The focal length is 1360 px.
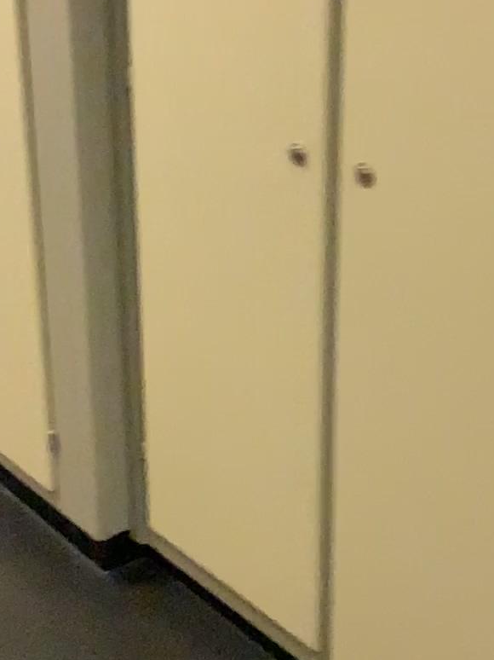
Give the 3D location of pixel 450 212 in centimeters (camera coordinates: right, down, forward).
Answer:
(25, -14, 170)

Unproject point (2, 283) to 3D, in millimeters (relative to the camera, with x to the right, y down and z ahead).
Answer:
(-469, -90, 2576)

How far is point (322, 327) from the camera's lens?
1.96 meters

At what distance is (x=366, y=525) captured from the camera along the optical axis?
6.52ft

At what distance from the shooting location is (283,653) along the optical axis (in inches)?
91.6

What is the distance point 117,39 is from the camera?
7.09 feet

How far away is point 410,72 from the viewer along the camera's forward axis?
169 centimetres

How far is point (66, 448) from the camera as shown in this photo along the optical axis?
2.54 metres

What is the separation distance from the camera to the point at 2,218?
250 centimetres

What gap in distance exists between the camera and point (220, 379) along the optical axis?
221cm

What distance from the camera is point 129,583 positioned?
257 centimetres

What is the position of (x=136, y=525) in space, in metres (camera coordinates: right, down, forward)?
(-0.21, 0.36, 2.52)
